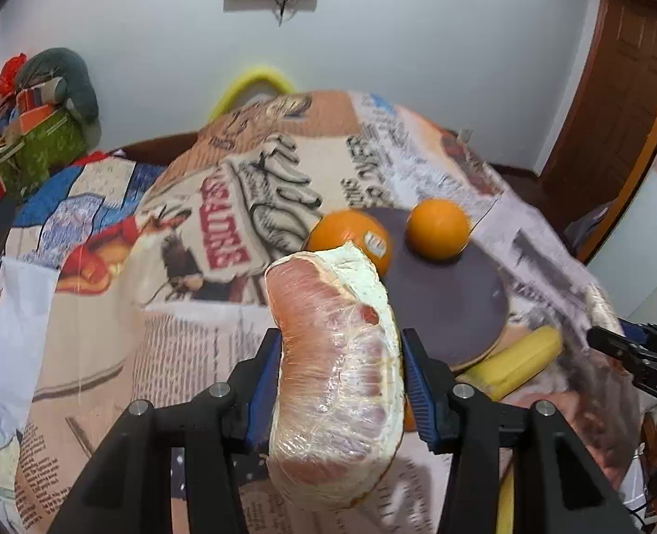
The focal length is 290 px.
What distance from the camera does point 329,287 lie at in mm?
122

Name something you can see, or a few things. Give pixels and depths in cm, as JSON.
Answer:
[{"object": "peeled pink pomelo wedge", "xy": [336, 382], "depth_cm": 9.3}, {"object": "round dark plate", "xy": [450, 298], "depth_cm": 24.2}]

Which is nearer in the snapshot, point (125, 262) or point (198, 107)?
point (125, 262)

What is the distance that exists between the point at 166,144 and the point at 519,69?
1964mm

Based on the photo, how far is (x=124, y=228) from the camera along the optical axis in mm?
264

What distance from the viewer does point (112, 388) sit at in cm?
15.9

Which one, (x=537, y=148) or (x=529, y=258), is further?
(x=537, y=148)

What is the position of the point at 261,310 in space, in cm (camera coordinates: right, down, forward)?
(-5.1, 3.3, 21.4)

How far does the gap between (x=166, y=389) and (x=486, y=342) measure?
236mm

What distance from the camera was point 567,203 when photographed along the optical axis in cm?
153.6

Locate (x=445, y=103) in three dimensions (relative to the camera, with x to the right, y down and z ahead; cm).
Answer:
(67.0, -95.8, 137.4)

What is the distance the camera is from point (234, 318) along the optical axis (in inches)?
8.07

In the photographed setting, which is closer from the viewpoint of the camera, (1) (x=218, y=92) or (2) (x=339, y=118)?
(2) (x=339, y=118)

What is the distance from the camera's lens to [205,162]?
455 mm

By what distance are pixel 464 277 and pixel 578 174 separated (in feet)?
6.918

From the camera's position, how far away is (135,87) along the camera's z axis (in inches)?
37.31

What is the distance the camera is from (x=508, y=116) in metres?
1.464

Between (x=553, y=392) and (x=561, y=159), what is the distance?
2.251 metres
